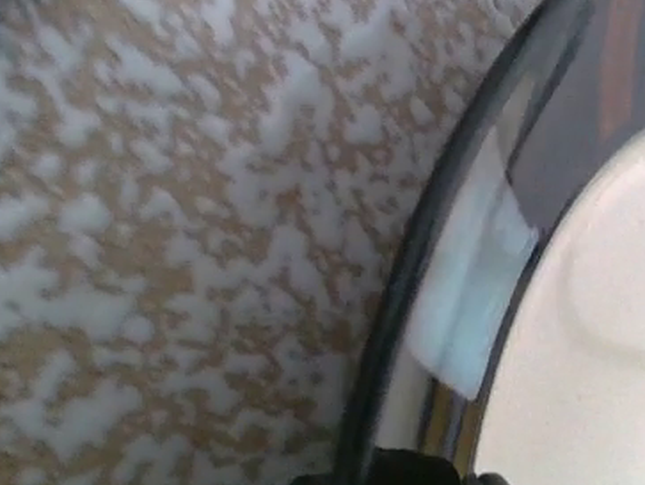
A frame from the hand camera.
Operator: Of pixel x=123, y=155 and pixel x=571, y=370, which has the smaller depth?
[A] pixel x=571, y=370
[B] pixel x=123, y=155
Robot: [B]
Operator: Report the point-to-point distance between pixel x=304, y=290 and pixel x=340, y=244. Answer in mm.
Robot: 9 millimetres
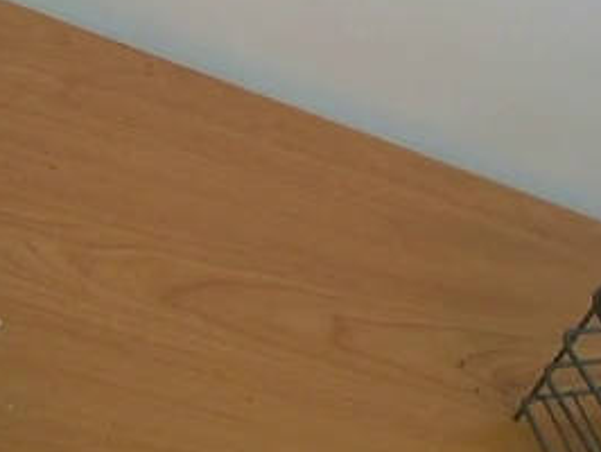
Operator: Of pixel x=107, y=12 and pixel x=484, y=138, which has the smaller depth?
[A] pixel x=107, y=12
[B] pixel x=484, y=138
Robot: [A]
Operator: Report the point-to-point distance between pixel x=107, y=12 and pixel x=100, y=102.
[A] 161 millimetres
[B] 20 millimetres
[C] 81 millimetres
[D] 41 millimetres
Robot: [C]
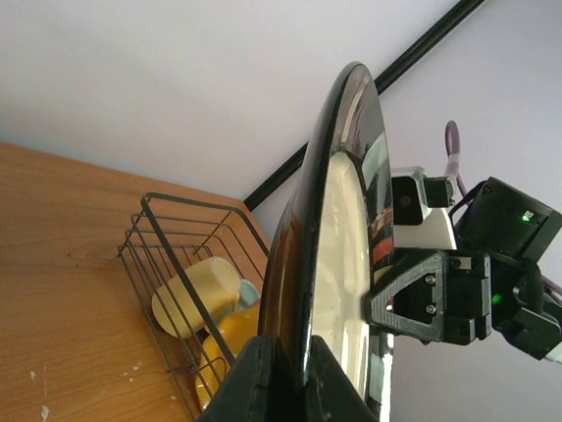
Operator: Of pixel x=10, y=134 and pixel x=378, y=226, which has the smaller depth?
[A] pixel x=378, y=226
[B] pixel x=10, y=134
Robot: [A]
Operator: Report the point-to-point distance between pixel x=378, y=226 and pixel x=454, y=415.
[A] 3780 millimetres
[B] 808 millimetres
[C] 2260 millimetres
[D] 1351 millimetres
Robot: [B]
